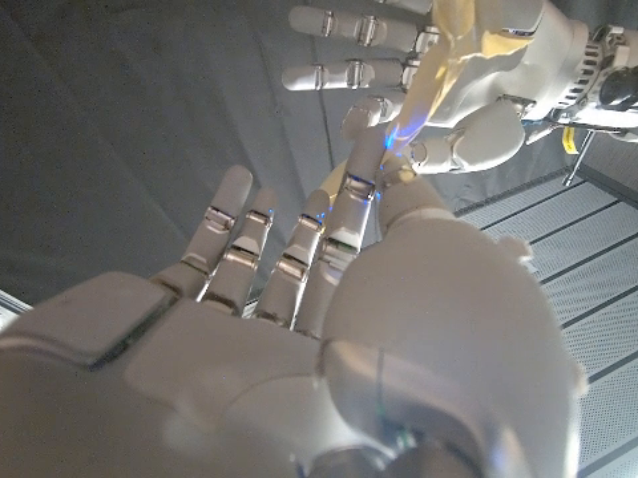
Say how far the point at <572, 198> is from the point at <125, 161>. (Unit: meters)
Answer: 2.27 metres
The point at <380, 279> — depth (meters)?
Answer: 0.06 metres
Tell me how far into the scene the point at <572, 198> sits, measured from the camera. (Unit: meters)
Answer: 1.86 metres
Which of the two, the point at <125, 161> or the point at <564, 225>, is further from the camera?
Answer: the point at <564, 225>
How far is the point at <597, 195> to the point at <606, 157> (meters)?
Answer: 0.24 metres
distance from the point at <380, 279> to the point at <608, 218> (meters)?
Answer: 2.30 metres
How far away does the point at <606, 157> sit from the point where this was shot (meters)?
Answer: 1.92 metres
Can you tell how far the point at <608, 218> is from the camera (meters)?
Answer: 1.76 metres
